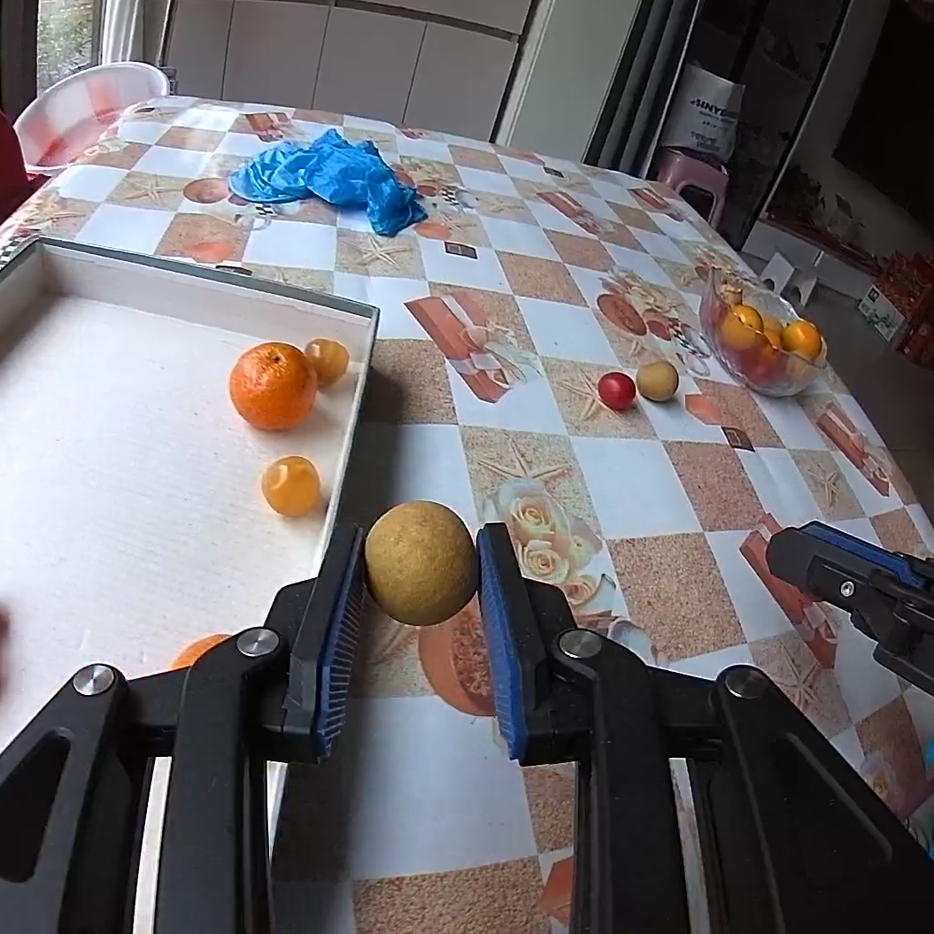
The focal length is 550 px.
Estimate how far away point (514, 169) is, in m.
0.603
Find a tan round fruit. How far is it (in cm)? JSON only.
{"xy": [423, 570], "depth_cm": 10.5}
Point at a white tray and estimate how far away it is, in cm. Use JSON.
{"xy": [59, 451], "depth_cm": 19.9}
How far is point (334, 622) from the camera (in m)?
0.087
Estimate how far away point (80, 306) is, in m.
0.266
